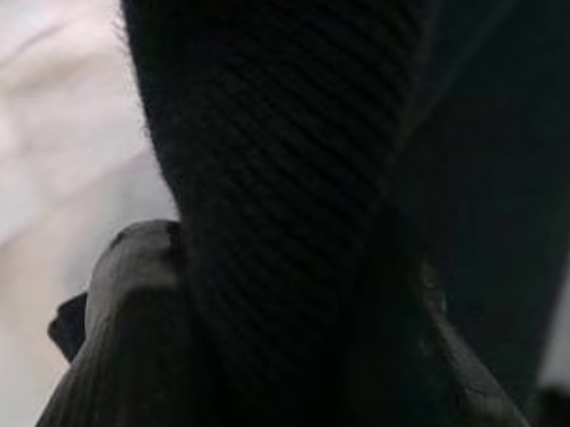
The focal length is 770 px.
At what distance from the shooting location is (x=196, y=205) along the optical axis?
0.060 metres

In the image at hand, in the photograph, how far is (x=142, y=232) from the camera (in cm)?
7.5

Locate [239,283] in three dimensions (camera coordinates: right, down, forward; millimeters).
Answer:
(-4, 5, 60)

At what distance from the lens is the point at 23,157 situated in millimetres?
834

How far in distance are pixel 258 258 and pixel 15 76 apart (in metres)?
0.869

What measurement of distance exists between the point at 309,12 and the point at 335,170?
0.012 meters

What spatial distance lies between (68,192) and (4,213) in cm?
7.8

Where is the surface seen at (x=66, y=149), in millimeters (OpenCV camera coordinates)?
(-245, -72, 830)

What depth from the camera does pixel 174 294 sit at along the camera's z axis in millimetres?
63

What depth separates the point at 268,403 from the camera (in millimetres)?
62

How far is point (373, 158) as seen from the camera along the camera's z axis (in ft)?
0.199

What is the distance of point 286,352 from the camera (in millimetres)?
61

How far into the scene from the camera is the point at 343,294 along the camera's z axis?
6.3cm

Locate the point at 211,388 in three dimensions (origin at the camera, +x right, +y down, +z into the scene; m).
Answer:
(-0.006, 0.013, 0.058)

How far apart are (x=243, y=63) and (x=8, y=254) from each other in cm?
81.9

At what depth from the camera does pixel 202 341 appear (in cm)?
6.1

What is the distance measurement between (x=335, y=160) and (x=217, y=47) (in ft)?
0.041

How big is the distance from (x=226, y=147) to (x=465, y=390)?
0.083 feet
